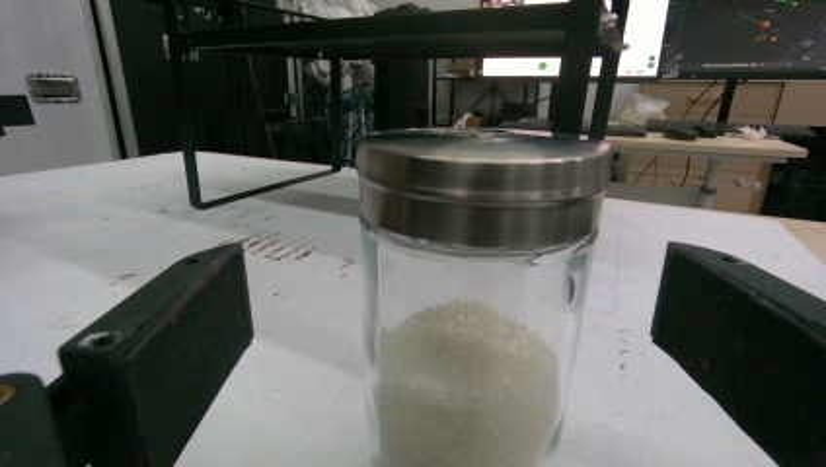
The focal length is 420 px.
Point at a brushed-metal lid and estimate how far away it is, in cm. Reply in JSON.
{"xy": [474, 189], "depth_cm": 6.4}
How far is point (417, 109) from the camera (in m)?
2.552
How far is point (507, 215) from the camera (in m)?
0.065
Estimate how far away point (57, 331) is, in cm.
19.7
